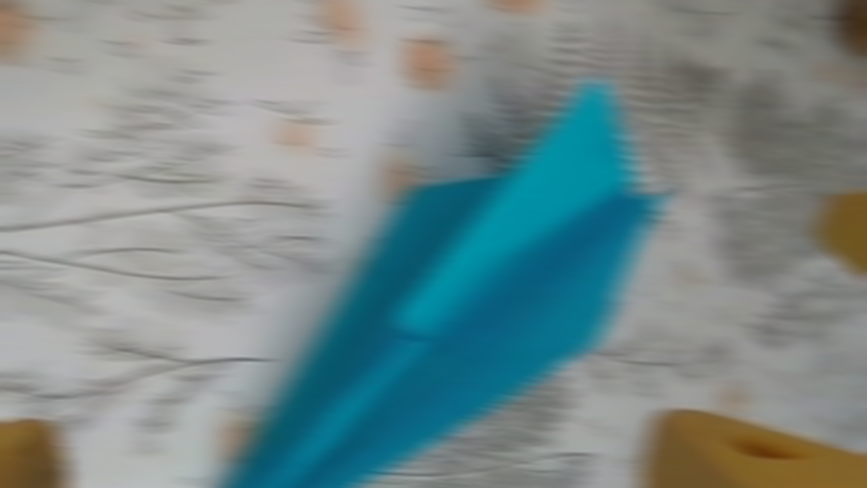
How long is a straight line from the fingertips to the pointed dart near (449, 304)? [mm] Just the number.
145
